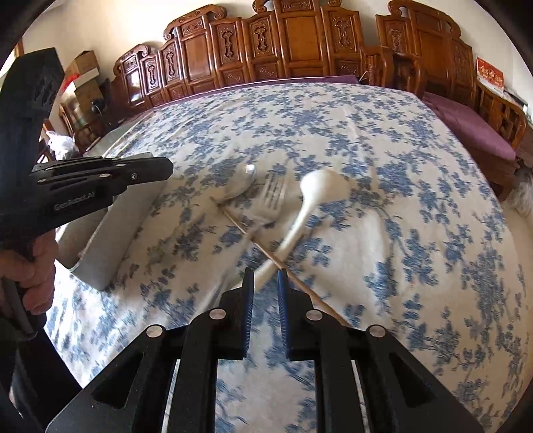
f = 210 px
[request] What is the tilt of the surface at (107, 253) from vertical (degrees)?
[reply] 1°
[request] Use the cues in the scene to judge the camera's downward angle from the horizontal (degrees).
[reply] 49°
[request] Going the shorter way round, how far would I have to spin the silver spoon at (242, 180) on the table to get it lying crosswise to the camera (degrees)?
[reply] 68°
